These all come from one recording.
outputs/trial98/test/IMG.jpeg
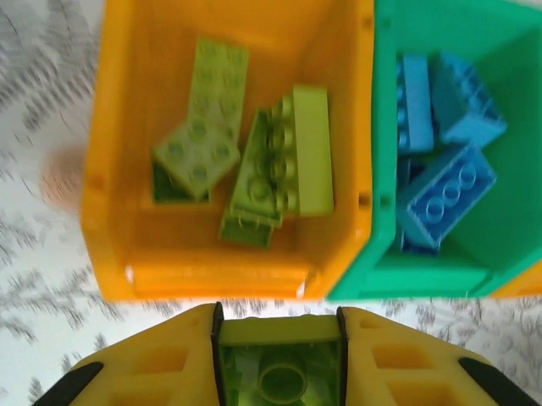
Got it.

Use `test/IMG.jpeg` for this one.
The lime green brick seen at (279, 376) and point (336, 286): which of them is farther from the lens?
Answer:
Point (336, 286)
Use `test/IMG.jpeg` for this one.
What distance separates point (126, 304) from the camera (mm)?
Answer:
Approximately 194 millimetres
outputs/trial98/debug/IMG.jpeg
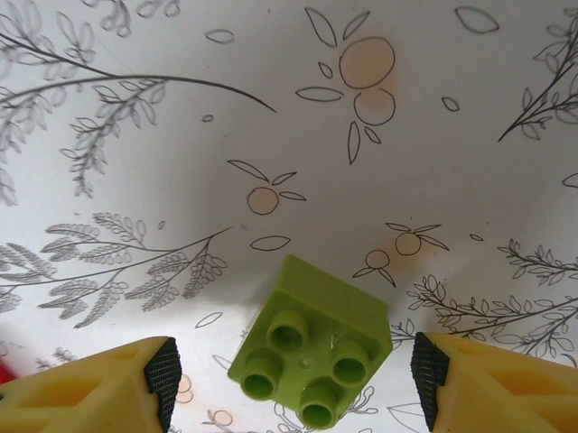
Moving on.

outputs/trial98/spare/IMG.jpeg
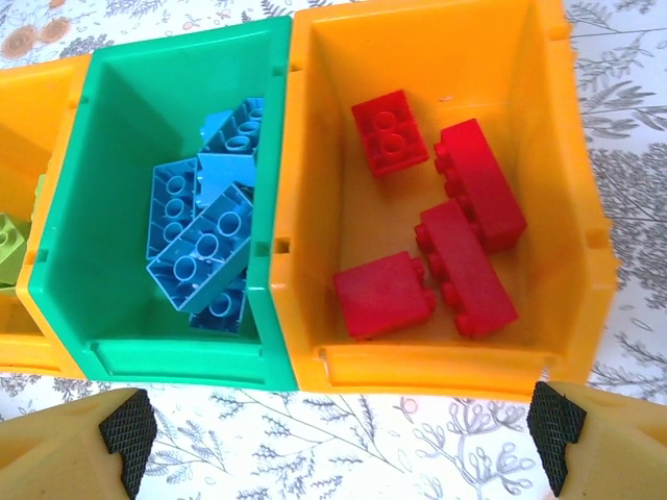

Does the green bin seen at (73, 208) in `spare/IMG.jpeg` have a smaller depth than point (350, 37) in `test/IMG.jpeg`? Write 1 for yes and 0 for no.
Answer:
0
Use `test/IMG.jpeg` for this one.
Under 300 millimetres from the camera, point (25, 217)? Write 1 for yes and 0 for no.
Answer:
1
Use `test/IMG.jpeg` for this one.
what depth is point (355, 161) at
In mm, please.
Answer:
Approximately 153 millimetres
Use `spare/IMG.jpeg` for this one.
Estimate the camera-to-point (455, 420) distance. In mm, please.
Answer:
Approximately 200 millimetres
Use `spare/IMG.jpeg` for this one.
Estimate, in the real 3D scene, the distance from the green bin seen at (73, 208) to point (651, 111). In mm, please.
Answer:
Approximately 312 millimetres
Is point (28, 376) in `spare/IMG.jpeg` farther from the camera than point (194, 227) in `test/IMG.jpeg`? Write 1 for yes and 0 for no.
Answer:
1
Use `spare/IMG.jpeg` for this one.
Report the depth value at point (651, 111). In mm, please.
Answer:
Approximately 222 millimetres
